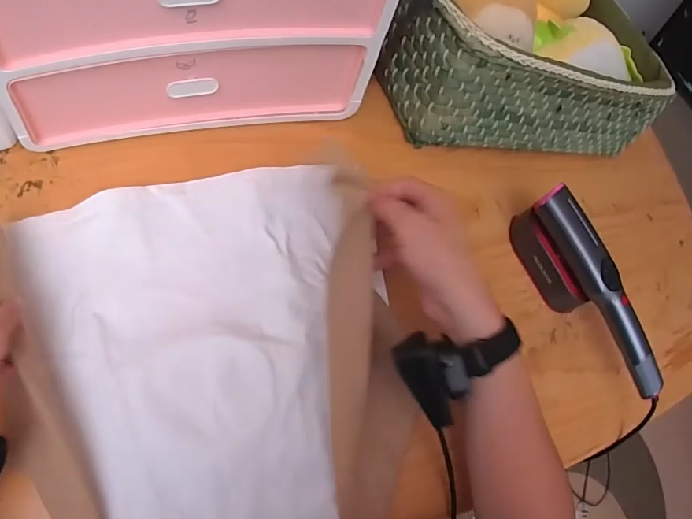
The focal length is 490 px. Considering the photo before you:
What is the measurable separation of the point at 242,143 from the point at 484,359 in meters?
0.310

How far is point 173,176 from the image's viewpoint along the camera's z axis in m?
0.433

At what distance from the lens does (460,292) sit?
0.346m

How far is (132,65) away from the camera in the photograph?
1.207ft

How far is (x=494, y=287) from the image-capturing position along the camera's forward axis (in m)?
0.499

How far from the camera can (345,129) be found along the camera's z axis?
1.735 feet

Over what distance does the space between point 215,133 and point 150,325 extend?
0.218 metres

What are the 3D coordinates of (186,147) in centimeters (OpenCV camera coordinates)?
(-15.4, -11.4, 45.8)

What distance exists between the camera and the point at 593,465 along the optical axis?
1259 mm

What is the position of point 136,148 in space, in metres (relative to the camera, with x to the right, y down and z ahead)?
(-0.201, -0.115, 0.441)

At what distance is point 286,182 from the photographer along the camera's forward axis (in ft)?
1.517

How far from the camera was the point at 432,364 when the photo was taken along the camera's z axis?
339 mm

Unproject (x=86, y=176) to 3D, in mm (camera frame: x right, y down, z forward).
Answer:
(-243, -86, 412)

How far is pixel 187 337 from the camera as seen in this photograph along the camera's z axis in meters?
0.376

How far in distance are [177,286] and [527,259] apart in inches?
14.44

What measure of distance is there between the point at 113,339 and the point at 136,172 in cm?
16.6
